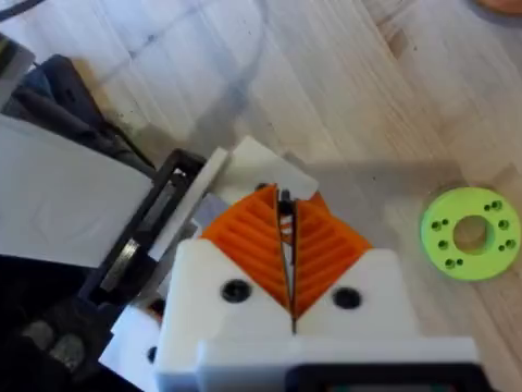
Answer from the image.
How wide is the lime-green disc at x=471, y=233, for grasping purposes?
About 9.0 centimetres, judging by the image.
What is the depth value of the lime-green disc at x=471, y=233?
It's roughly 38.7 centimetres from the lens.
